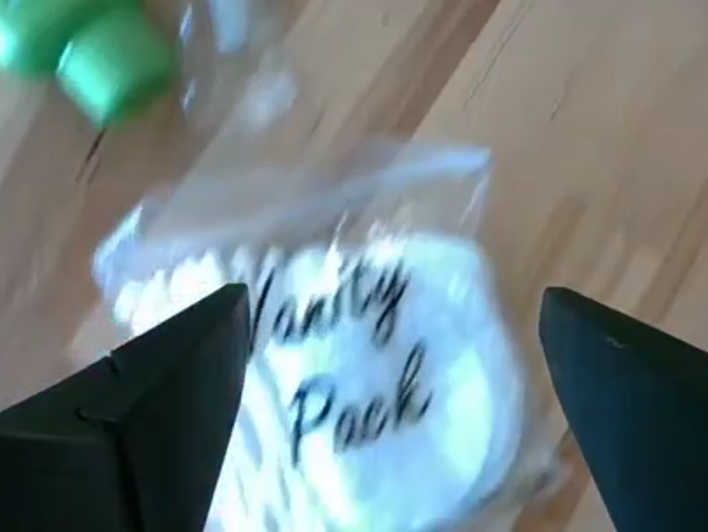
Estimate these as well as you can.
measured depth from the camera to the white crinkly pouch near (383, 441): 0.13 meters.
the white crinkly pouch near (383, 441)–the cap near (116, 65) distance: 0.10 meters.
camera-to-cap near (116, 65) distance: 0.12 meters.
